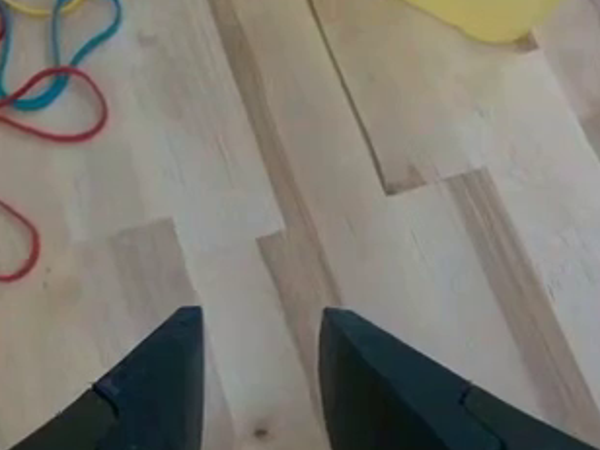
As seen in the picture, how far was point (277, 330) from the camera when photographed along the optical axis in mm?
251

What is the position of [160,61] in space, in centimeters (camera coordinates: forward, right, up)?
(28.4, -6.4, 7.5)

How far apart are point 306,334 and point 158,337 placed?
0.545 feet

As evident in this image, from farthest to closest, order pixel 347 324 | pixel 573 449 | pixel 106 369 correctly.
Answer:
pixel 106 369, pixel 347 324, pixel 573 449

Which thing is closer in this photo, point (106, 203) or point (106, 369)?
point (106, 369)

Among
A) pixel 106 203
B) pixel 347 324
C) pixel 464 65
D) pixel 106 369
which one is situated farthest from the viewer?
pixel 464 65

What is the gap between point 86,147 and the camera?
27.0 cm

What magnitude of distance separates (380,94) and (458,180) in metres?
0.050

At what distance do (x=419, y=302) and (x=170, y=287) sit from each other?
99 mm

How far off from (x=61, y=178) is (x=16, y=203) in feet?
0.073

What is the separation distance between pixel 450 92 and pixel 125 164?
14.4 centimetres

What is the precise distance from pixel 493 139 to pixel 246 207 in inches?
4.24

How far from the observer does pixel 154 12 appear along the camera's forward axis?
29.1cm

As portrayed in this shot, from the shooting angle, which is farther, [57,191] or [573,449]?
[57,191]

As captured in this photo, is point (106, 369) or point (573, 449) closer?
point (573, 449)

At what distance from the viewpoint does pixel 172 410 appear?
6.9 cm

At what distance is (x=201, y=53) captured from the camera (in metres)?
0.286

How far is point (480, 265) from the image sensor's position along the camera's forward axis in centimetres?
26.3

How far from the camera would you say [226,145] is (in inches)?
10.77

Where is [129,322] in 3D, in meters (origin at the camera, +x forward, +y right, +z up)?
(0.249, -0.069, -0.039)

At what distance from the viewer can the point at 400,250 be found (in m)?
0.263

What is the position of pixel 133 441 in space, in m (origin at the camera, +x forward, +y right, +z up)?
(0.061, -0.016, -0.021)

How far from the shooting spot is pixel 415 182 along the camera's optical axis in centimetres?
27.2
